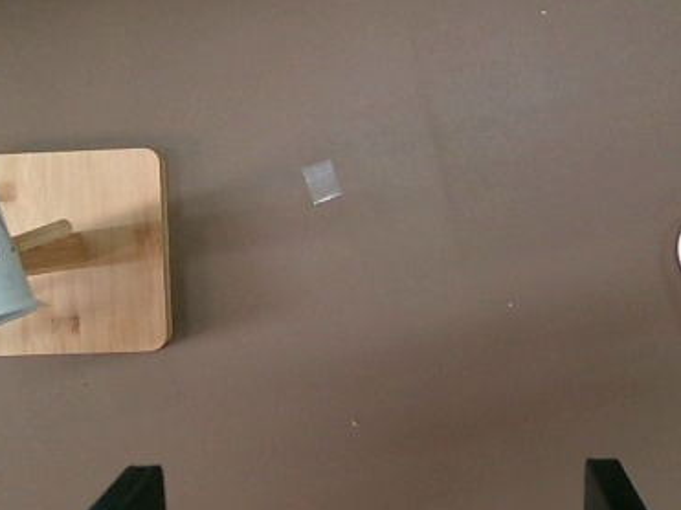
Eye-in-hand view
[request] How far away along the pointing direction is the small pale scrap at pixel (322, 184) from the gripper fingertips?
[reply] Roughly 40.3cm.
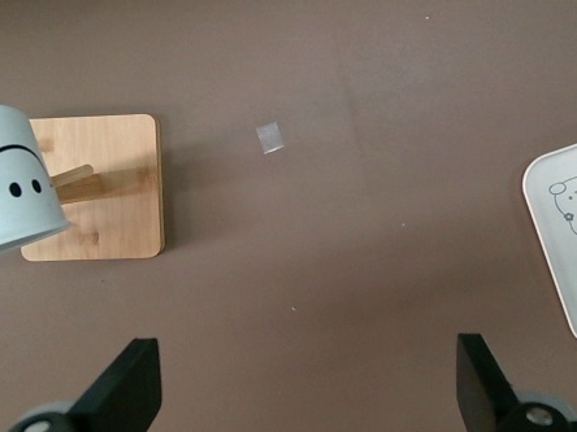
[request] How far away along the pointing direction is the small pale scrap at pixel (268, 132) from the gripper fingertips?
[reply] Roughly 40.3cm.
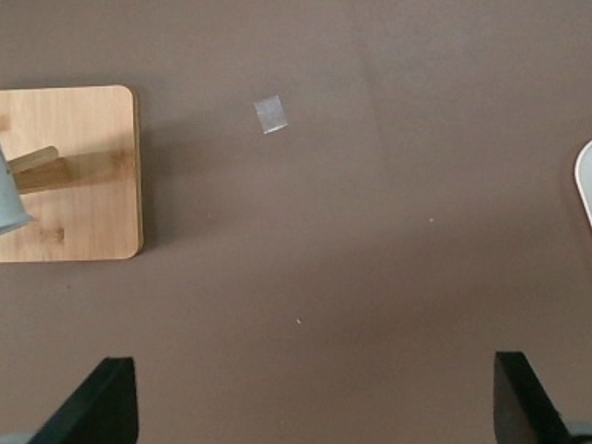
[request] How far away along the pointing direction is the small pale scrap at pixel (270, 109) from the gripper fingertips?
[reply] Roughly 40.3cm.
